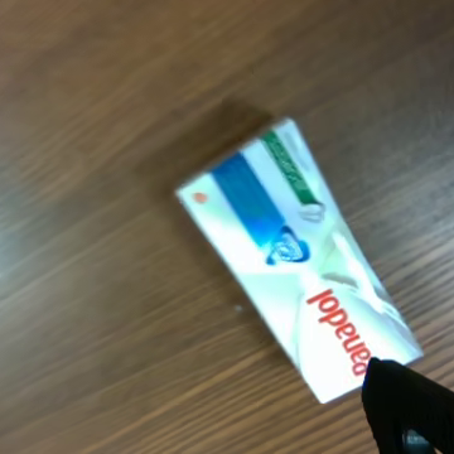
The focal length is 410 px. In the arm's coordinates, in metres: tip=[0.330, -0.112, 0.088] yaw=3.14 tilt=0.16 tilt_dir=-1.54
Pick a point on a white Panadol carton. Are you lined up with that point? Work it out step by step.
White Panadol carton: pixel (298, 257)
Spot straight below the gripper: (180, 244)
Error right in the picture: about 0.046 m
Error up in the picture: about 0.005 m (measured parallel to the ground, though from here the point appears below the landing spot)
Picture right, in the arm's axes = (cos(yaw), sin(yaw)) = (cos(3.14), sin(3.14)) = (-1.000, 0.002)
Picture up, in the arm's axes = (-sin(yaw), cos(yaw)) = (-0.002, -1.000)
Move = error right * picture right + error up * picture up = 0.046 * (-1.000, 0.002) + 0.005 * (-0.002, -1.000) = (-0.046, -0.005) m
New position = tip + move = (0.330, -0.112) + (-0.046, -0.005) = (0.284, -0.117) m
Length of the move = sqrt((-0.046)^2 + (-0.005)^2) = 0.046 m
Lined up (within 0.02 m)? 0.046 >= 0.02, so no
